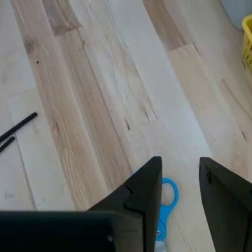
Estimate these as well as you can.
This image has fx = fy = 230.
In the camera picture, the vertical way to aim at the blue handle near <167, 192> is down.
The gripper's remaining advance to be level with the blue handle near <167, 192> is 13cm.
